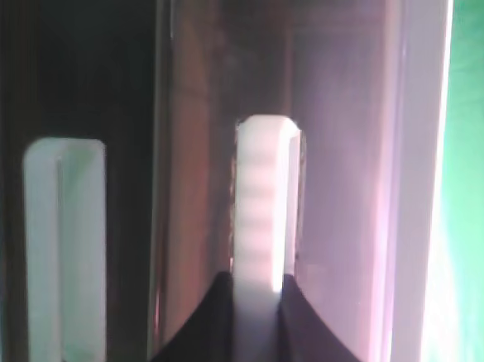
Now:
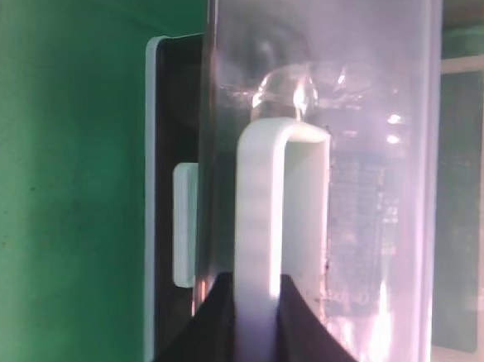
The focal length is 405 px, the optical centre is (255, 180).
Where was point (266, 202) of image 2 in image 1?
moved
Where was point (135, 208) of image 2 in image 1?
out of view
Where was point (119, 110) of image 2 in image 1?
out of view
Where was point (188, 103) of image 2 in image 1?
out of view
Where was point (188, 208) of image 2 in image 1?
out of view
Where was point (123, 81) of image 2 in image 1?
out of view
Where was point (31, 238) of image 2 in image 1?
out of view
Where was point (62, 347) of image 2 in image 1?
out of view
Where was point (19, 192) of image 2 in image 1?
out of view
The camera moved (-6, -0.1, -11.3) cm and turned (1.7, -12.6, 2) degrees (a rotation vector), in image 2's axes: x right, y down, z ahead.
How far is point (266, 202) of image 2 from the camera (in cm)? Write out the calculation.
Same point in image 1: it moved, so can't triangulate
Estimated depth ≈ 9.8 cm
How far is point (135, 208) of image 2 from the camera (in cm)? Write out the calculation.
Same point in image 1: out of view, so can't triangulate
Estimated depth ≈ 35.8 cm
